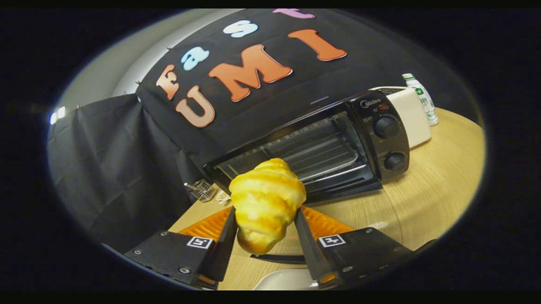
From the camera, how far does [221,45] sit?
505mm

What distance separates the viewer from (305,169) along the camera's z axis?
328 mm

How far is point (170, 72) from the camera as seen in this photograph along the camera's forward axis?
0.614 metres

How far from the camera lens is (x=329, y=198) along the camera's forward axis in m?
0.263

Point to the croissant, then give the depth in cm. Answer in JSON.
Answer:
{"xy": [266, 204], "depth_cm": 11.9}

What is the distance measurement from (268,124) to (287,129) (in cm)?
50.6

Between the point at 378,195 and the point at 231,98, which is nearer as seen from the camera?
the point at 378,195

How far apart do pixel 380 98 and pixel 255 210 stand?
0.219 metres

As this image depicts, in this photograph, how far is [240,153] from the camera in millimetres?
277

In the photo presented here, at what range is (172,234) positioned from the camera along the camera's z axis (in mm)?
66

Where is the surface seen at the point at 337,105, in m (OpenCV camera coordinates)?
(0.095, -0.075, 0.186)

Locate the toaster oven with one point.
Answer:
[317, 149]

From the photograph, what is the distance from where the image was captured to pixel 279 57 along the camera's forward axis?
517mm

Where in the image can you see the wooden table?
(428, 200)

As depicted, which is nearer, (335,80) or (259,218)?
(259,218)

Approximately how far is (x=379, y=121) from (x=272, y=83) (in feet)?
1.803

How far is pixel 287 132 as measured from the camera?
9.16 inches

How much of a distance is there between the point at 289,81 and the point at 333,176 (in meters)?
0.517

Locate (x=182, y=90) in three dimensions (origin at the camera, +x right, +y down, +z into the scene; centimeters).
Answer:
(-50.9, -41.8, 68.1)
